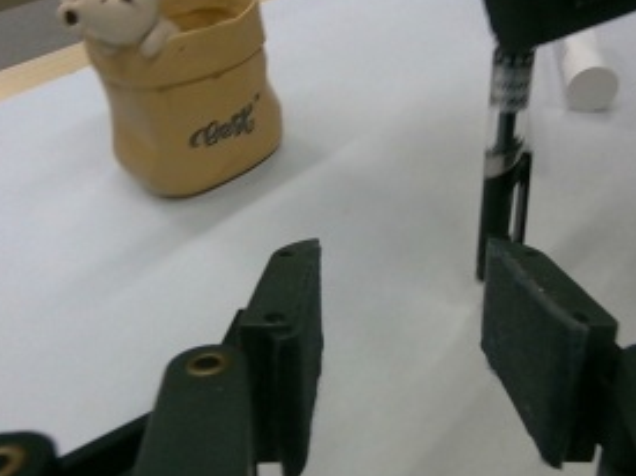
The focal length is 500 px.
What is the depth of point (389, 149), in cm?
26.8
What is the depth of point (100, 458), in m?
0.062
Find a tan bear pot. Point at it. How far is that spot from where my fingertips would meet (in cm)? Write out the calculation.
Where the fingertips would meet: at (405, 278), depth ≈ 11.4 cm
Tan bear pot: at (188, 77), depth ≈ 20.5 cm
Ahead = object depth - fingertip depth = 20.5 - 11.4 = 9.1 cm
Right of the fingertips ≈ -8.1 cm
Down from the fingertips ≈ -7.6 cm
Total distance = √(ahead² + right² + down²) = √(9.1² + (-8.1)² + (-7.6)²) = 14.4 cm
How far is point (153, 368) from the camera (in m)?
0.185
